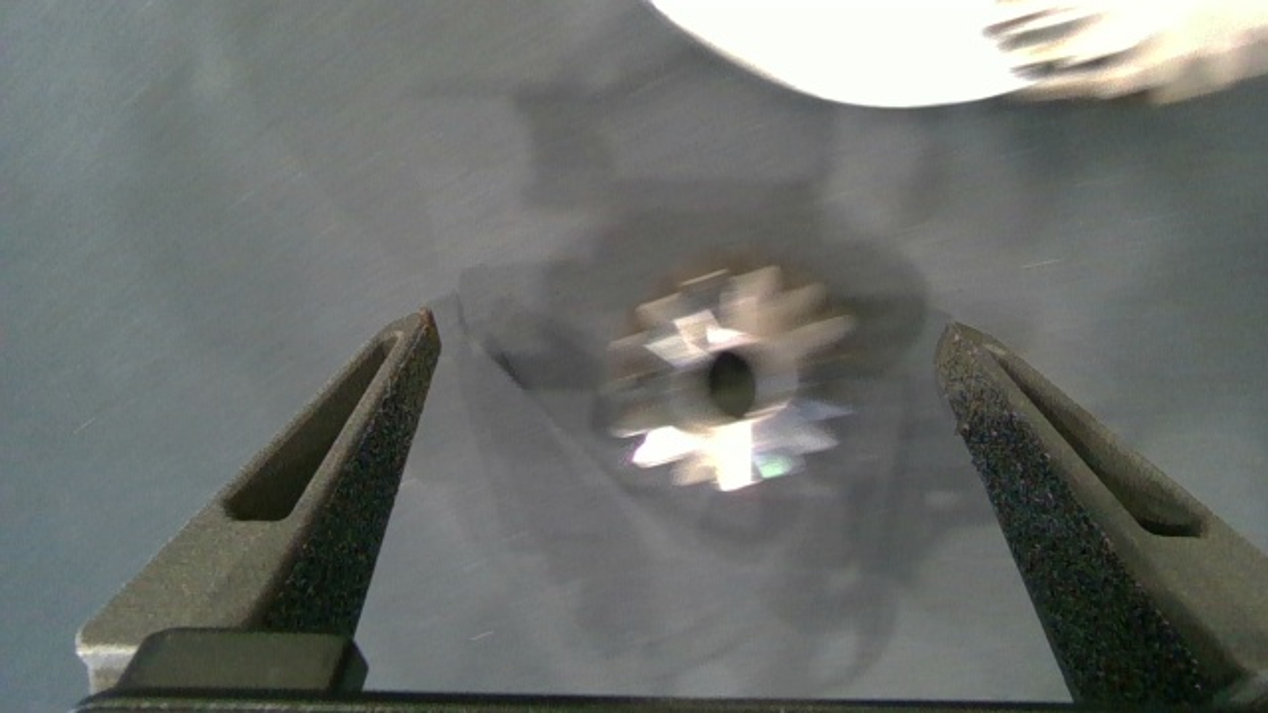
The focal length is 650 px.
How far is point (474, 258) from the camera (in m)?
0.138
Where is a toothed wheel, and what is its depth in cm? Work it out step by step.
Location: (706, 397)
Edges: (722, 488), (733, 276)
Apparent size = √((733 - 722)² + (488 - 276)²) = 212 px
Actual size ≈ 4.3 cm
Depth = focal length · actual size / apparent size = 650 · 4.3 / 212 = 13.2 cm
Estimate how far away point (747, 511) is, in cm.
15.9
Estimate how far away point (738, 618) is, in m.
0.170
